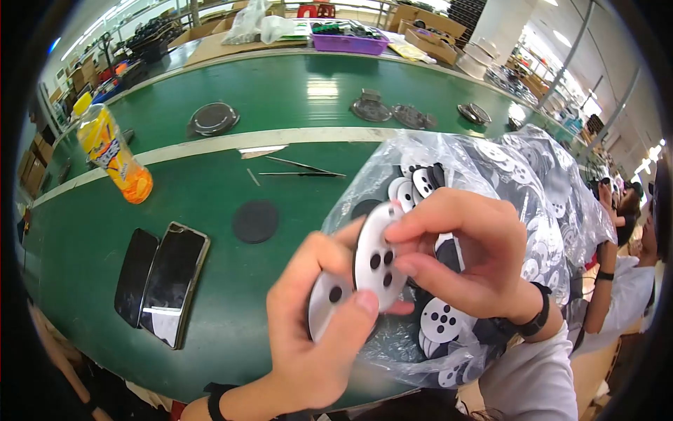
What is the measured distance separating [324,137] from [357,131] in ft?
0.209

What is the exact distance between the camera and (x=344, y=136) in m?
0.369

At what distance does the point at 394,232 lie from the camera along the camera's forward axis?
108 millimetres

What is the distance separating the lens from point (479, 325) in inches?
7.40

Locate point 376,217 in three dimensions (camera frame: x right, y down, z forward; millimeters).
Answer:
(18, 5, 114)

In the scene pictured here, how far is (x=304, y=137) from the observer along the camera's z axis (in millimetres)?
355

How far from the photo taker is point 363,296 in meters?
0.097

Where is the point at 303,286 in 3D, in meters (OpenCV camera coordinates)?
(-0.019, 0.038, 0.097)

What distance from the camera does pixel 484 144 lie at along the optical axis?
339 millimetres

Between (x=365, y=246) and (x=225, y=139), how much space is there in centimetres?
34.7

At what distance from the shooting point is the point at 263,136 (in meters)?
0.348

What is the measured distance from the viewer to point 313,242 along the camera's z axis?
10.3 centimetres

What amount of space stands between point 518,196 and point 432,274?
31.4 centimetres

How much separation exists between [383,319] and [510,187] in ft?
0.992

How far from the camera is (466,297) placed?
10.0cm

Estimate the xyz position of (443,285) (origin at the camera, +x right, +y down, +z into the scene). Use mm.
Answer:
(54, 42, 101)
